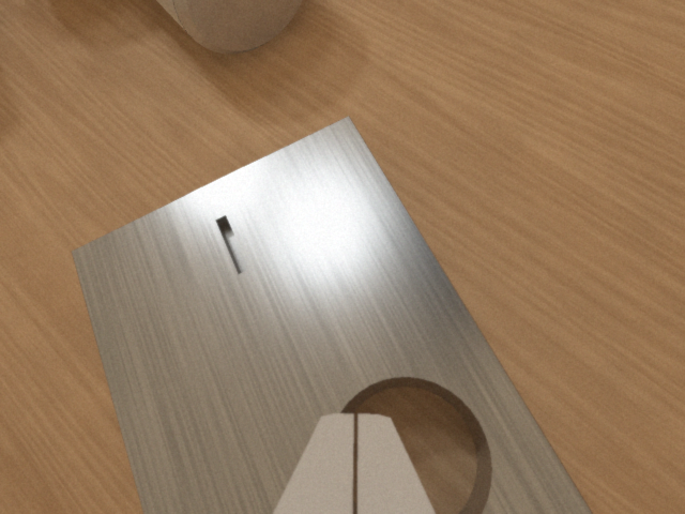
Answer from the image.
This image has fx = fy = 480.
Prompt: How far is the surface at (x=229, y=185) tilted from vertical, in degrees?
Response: 90

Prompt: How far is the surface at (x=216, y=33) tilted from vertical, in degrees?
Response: 0

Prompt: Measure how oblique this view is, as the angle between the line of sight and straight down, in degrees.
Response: 22

